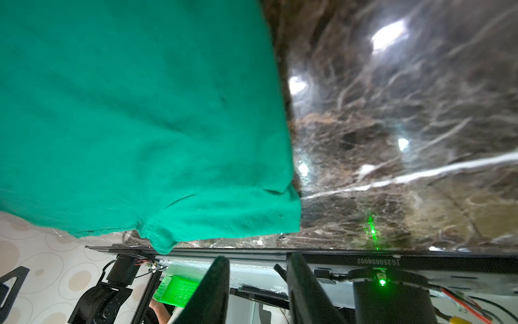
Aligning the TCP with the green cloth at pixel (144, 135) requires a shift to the left.
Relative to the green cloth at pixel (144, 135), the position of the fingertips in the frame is lower.
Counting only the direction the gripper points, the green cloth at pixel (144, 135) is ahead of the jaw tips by 1.6 cm.
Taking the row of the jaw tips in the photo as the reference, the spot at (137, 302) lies below it.
